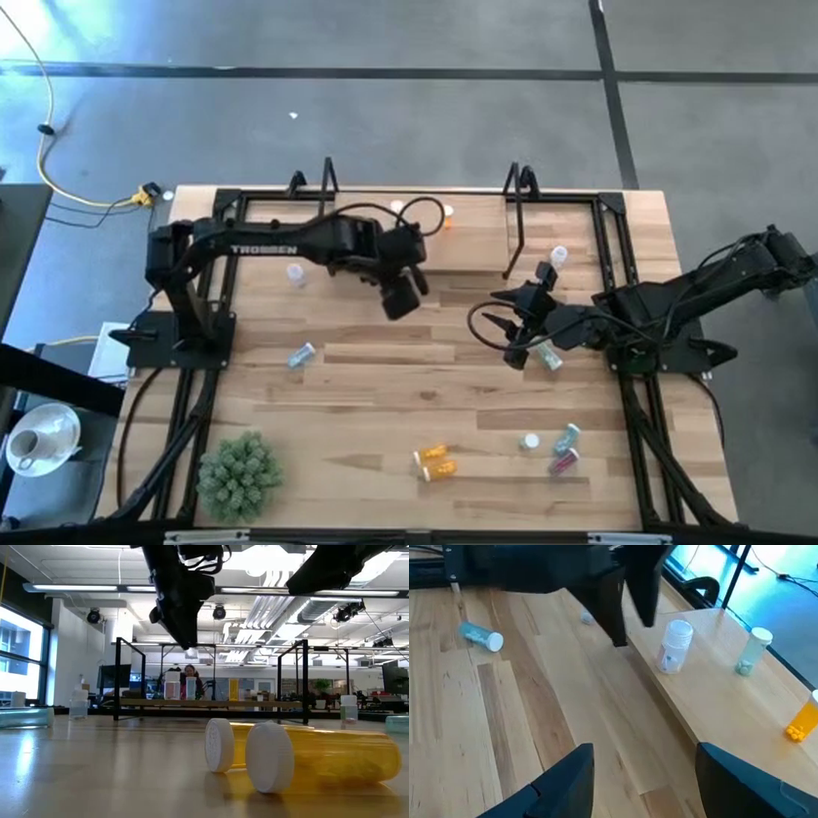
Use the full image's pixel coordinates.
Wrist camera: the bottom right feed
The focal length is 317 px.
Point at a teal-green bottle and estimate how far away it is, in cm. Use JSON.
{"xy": [751, 652], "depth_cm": 40.3}
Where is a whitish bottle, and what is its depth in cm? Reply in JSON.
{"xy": [674, 648], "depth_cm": 38.1}
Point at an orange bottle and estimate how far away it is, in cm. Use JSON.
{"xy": [810, 716], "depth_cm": 32.9}
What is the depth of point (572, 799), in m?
0.07
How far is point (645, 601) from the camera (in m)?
0.28
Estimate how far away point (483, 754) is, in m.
0.34
